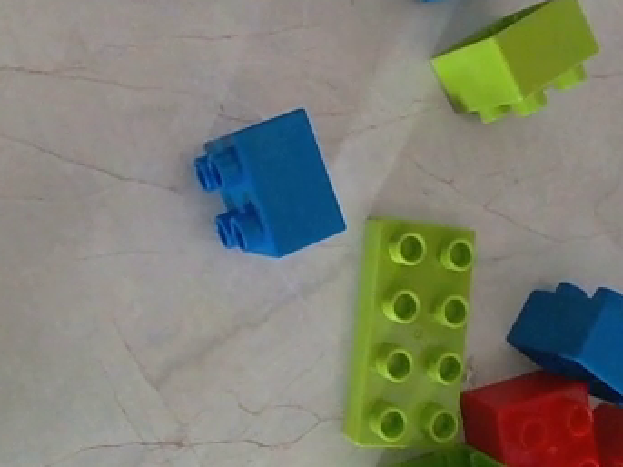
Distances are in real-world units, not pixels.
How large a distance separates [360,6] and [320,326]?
0.09 meters

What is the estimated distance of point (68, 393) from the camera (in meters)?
0.18

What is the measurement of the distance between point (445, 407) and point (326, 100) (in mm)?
93

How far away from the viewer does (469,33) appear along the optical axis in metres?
0.22

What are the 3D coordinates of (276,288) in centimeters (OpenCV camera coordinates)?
(-1.0, 1.5, 20.1)

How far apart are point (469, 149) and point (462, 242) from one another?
33mm

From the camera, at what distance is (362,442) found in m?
0.20

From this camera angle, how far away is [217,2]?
19.2cm

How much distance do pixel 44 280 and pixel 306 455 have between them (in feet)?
0.29

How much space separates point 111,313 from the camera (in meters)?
0.18

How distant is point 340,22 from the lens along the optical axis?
0.21m

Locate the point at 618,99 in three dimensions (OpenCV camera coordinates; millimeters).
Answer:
(104, -46, 245)

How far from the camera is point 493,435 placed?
8.26 inches

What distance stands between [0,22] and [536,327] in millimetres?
174

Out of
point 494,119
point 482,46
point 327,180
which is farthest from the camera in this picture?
point 494,119

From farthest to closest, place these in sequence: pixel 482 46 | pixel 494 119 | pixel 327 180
pixel 494 119 → pixel 482 46 → pixel 327 180

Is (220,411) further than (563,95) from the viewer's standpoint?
No

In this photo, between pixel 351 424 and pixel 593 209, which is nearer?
pixel 351 424

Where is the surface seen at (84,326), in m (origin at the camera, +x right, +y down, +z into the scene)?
(-0.058, 0.024, 0.182)

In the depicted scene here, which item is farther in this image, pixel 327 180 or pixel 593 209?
pixel 593 209

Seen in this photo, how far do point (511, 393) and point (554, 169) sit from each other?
0.07 meters

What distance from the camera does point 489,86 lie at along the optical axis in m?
0.20

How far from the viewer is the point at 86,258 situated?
18.2cm
